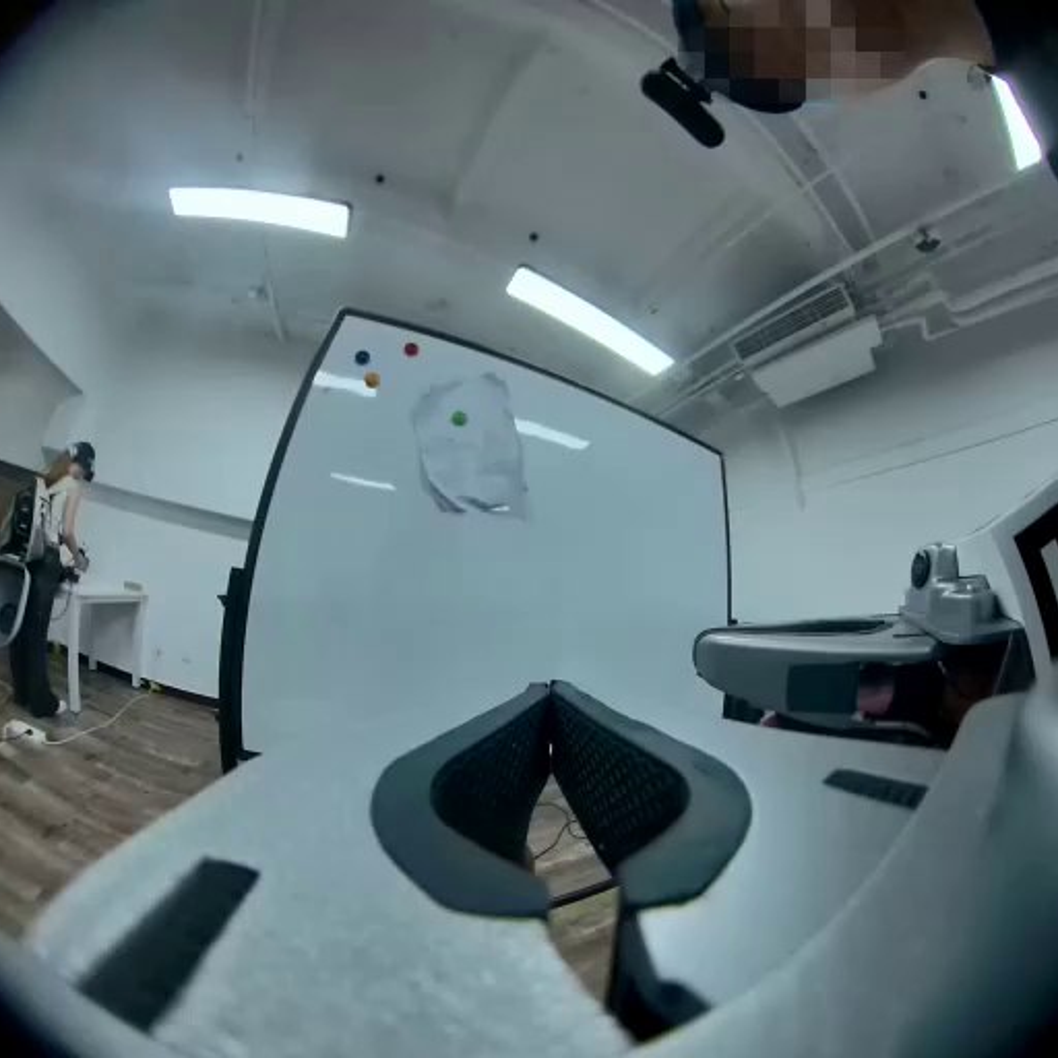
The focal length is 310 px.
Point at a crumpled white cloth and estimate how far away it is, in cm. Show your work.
Pixel: (465, 459)
Endpoints: (422, 458), (520, 441)
Size in the image = √((520 - 422)² + (458 - 441)²) = 99 px
Actual size ≈ 21.6 cm
Depth = focal length × actual size / size in the image = 310 × 21.6 / 99 = 67.6 cm
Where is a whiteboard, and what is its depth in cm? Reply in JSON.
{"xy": [486, 623], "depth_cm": 60.1}
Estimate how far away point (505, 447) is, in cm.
67.1
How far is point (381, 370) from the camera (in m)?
0.592
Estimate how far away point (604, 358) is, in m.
2.734
